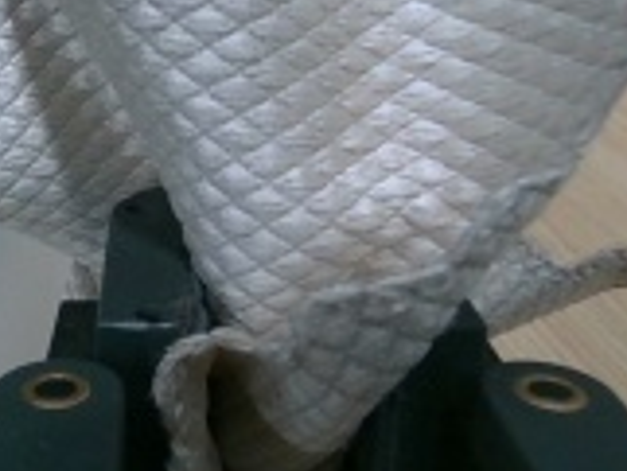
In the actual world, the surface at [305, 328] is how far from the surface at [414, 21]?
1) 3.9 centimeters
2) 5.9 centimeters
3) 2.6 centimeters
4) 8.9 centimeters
3
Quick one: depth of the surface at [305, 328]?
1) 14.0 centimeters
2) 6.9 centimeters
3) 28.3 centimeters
2
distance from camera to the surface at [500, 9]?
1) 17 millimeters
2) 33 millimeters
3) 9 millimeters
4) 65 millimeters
4
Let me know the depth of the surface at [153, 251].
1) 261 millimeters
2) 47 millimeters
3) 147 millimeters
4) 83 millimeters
4
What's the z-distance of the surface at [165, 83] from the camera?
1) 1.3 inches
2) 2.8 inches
2
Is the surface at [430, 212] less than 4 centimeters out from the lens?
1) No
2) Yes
1
